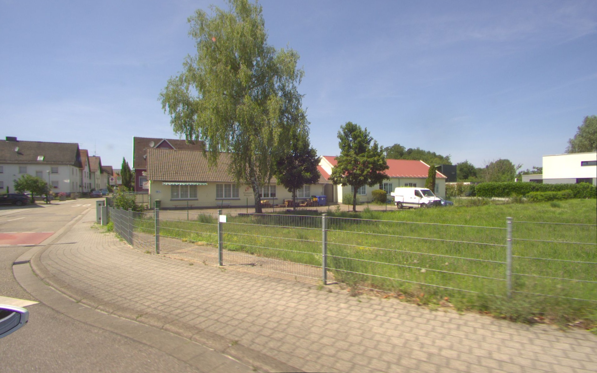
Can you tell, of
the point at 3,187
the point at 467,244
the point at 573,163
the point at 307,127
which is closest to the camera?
the point at 467,244

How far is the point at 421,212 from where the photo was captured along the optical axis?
2678 centimetres

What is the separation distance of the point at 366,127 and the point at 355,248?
66.4 feet

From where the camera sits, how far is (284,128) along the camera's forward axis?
17840 millimetres

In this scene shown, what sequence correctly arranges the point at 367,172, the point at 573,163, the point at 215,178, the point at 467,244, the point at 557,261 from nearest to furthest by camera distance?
the point at 557,261
the point at 467,244
the point at 367,172
the point at 215,178
the point at 573,163

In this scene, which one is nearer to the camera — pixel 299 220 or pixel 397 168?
pixel 299 220

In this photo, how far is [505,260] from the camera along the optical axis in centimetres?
833

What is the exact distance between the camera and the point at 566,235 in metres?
14.5

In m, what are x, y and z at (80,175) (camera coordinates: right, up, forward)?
(-53.24, 4.03, 74.35)

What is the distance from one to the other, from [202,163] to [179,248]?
1116 inches

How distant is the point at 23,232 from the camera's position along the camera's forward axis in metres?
13.4

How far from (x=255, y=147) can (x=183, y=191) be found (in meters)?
19.1

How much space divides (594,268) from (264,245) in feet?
27.5

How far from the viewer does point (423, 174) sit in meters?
49.1

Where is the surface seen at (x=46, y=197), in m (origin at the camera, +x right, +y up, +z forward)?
(-40.40, -0.80, 48.94)

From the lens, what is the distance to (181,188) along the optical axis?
32.4 meters

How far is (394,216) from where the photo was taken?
78.9 ft

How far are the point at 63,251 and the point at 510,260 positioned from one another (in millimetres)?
12340

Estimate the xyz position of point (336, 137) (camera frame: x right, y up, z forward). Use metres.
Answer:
(3.58, 4.95, 28.69)

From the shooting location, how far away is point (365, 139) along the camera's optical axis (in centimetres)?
2834

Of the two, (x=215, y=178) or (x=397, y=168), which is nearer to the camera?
(x=215, y=178)

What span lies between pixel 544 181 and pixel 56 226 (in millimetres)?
63409
